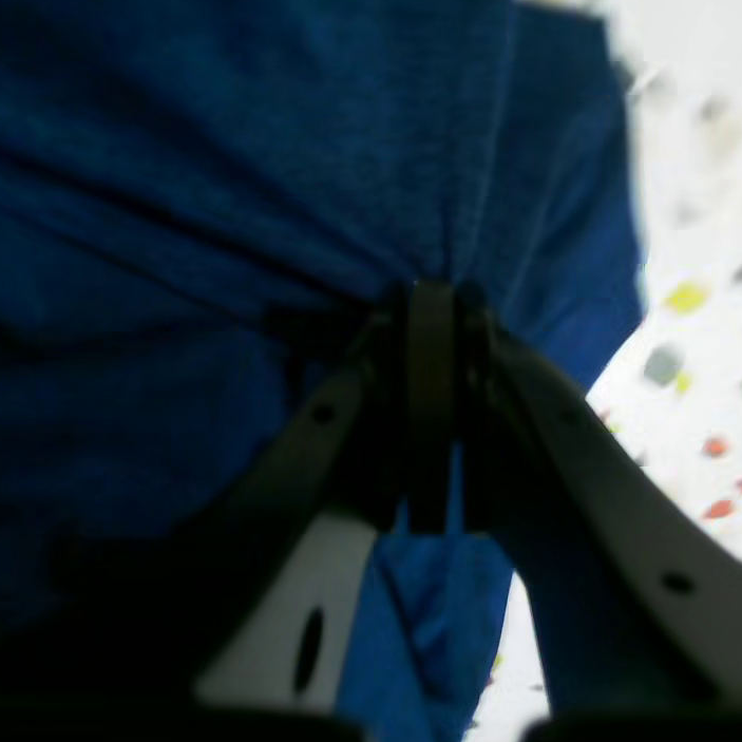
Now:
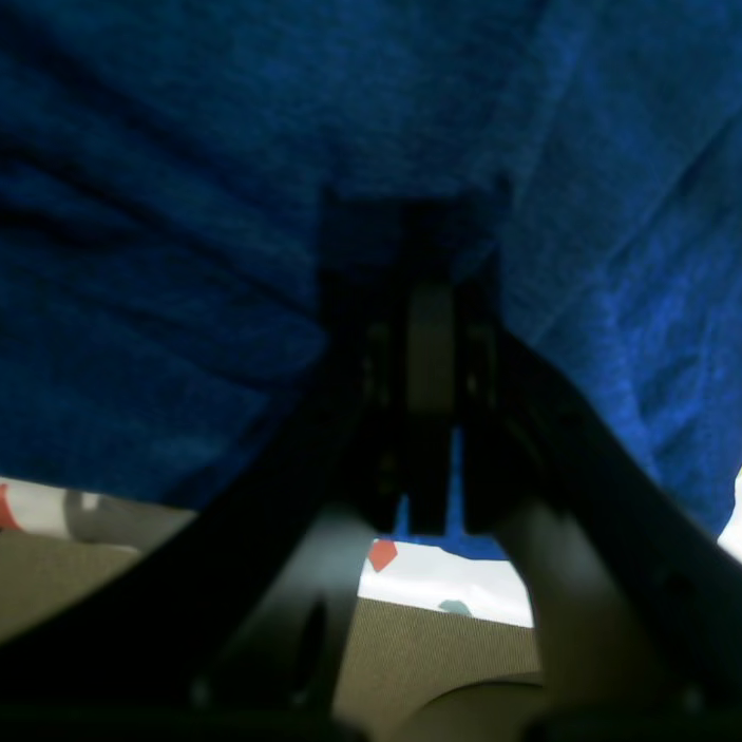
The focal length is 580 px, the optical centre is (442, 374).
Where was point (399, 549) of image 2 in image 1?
hidden
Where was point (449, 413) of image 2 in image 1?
on the gripper
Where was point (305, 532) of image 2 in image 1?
on the gripper
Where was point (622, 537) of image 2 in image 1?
on the gripper
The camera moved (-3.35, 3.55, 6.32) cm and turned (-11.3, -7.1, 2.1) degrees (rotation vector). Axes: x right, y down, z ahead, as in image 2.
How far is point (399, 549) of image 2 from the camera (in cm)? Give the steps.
In image 1: hidden, so can't triangulate
Estimated depth ≈ 15.6 cm
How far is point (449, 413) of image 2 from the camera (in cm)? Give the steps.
In image 1: it moves with the camera, so can't triangulate
Estimated depth ≈ 9.1 cm
